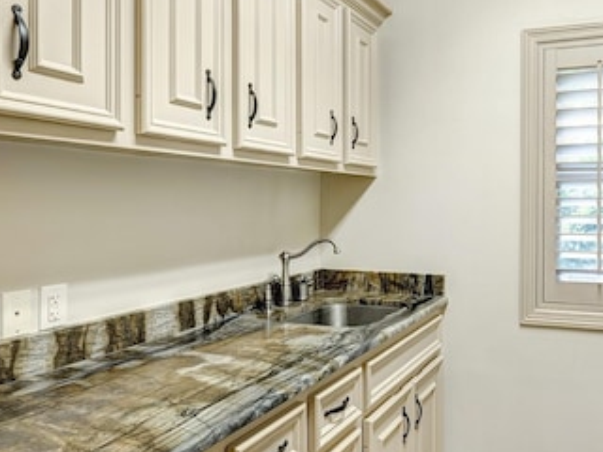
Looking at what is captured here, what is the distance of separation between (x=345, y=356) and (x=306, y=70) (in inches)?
41.7

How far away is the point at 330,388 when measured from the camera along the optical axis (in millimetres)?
1653

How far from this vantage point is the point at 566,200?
2307mm

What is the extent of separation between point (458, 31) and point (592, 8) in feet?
2.00

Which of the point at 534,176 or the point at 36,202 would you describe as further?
the point at 534,176

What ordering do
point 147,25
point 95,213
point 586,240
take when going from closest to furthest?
point 147,25 < point 95,213 < point 586,240

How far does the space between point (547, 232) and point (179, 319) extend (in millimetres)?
1530

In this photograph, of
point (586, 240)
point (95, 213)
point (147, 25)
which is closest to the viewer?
point (147, 25)

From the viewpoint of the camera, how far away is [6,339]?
156 cm

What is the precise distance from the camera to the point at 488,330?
99.0 inches

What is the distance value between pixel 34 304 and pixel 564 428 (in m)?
2.08

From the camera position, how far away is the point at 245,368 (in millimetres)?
1587

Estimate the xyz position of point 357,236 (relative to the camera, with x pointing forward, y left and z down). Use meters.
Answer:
(2.83, -0.29, 0.05)

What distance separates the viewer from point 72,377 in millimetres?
1580

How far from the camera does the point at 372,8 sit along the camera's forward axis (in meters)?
2.56

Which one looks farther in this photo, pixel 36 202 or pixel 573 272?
pixel 573 272

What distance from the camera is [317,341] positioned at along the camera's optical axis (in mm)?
1823

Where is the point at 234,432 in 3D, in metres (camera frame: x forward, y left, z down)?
(1.25, 0.13, 0.43)

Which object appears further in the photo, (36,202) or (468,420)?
(468,420)

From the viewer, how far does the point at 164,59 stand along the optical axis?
1525 mm

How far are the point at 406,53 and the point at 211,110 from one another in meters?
1.35

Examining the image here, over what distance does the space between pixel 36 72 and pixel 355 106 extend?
4.82 feet

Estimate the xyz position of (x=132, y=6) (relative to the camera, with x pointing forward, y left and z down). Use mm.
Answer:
(1444, 386, -526)
